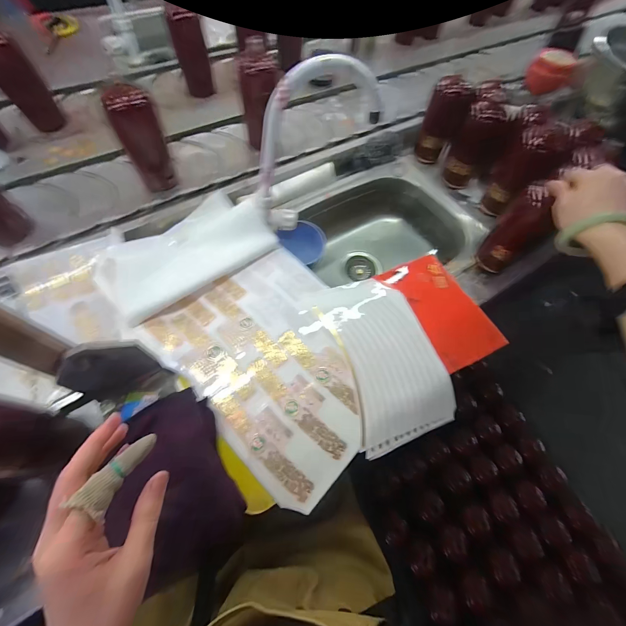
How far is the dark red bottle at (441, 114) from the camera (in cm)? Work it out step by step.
Opposite edges: (462, 77), (420, 162)
Physical size ≈ 22.4 cm
Size in the image = √((462 − 420)² + (162 − 77)²) = 95 px
Focal length ≈ 280 px
Depth = focal length × physical size ÷ size in the image = 280 × 22.4 ÷ 95 = 66.0 cm
